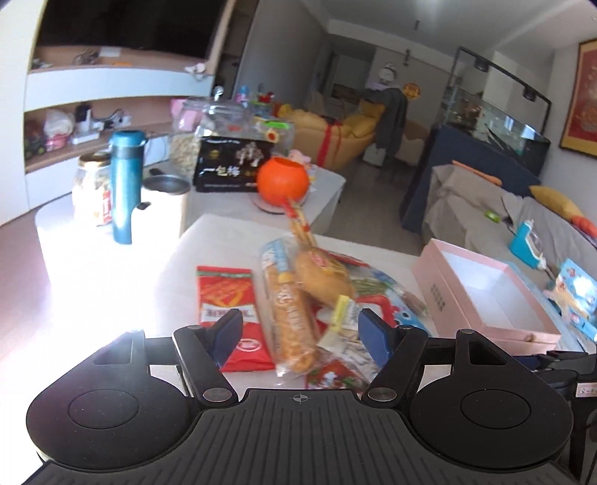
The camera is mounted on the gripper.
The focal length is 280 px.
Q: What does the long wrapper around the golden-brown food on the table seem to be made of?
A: It seems to be made of clear plastic.
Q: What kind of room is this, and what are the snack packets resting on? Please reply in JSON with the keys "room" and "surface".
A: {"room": "living room", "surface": "white table"}
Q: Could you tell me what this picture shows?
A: A black gripper faces a white table holding packaged snacks, an open pink box, bottles and jars, with a living room with sofas behind it.
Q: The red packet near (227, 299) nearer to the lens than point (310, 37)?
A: Yes
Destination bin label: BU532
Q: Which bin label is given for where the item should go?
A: BU532
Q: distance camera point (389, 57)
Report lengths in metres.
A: About 4.510 metres
